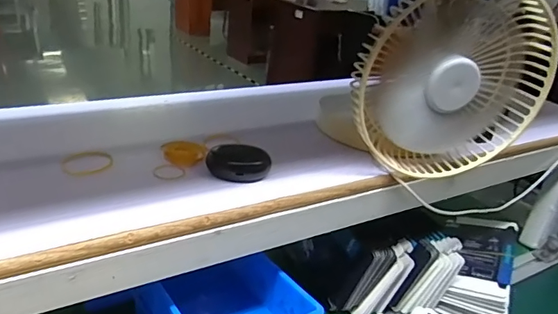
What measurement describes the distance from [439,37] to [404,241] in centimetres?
26.9

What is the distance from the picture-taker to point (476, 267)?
68.1cm

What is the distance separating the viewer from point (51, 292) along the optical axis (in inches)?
12.81

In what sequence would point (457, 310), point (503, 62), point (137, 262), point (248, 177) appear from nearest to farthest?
1. point (137, 262)
2. point (248, 177)
3. point (503, 62)
4. point (457, 310)

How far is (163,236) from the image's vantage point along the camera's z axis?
0.36 m

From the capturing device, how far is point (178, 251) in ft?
1.30

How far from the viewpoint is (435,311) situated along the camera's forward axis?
2.083ft

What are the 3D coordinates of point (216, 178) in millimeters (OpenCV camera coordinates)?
(-63, 21, 446)

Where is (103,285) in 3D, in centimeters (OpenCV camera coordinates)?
(-14.0, 10.2, 34.8)

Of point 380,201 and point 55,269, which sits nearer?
point 55,269

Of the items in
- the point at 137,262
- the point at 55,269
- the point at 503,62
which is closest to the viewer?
the point at 55,269

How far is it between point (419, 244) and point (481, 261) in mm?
151

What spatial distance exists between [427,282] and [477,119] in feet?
0.76

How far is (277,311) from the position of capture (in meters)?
0.51

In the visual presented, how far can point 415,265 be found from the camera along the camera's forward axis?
0.61m

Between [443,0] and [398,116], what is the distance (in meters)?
0.12

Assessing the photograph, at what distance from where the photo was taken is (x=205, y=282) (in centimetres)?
53.8

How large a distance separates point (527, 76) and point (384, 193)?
18.9 cm

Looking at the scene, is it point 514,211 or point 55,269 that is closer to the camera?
point 55,269

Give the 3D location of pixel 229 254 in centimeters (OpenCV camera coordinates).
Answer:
(-4.8, 9.4, 42.7)

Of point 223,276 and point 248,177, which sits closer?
point 248,177

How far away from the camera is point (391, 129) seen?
511mm

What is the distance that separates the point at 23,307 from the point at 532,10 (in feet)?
1.68
